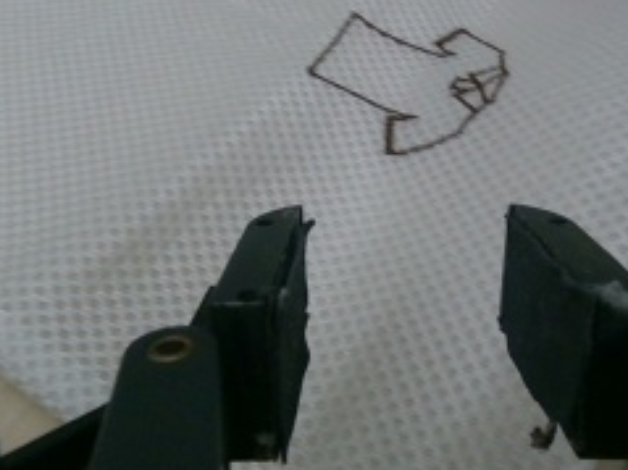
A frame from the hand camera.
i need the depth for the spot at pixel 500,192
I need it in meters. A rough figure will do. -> 0.18
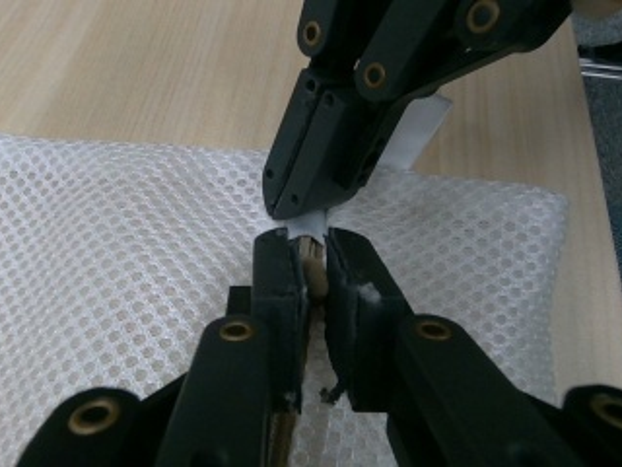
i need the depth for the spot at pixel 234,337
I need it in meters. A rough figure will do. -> 0.07
